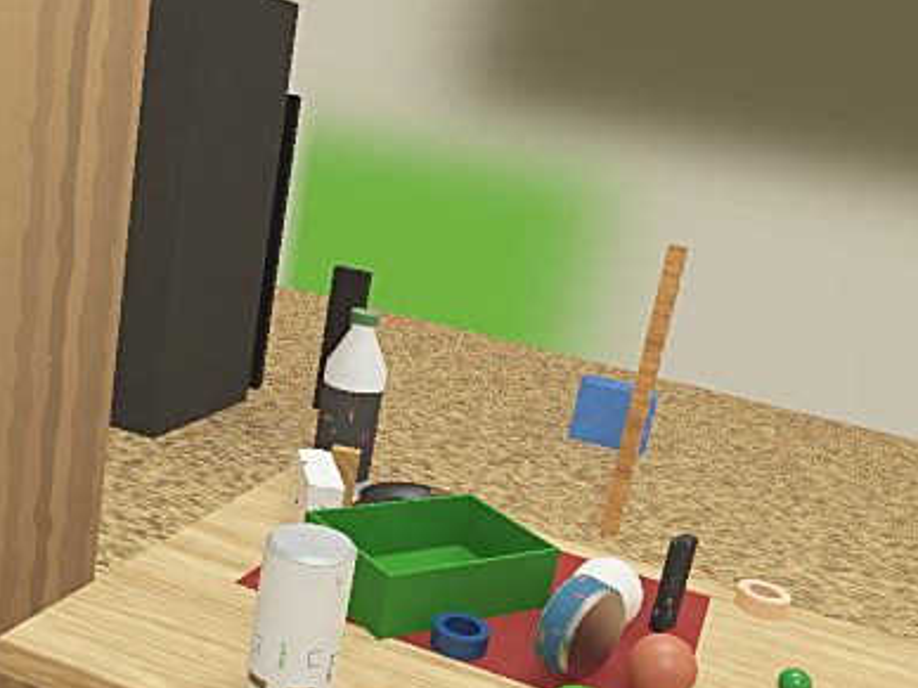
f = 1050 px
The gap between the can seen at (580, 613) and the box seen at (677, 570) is 97 mm.
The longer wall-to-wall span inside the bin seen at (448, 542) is 190 mm.
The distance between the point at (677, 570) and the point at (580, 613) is 174 mm.
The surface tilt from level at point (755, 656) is 0°.
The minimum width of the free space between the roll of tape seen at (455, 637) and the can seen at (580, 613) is 40 mm.
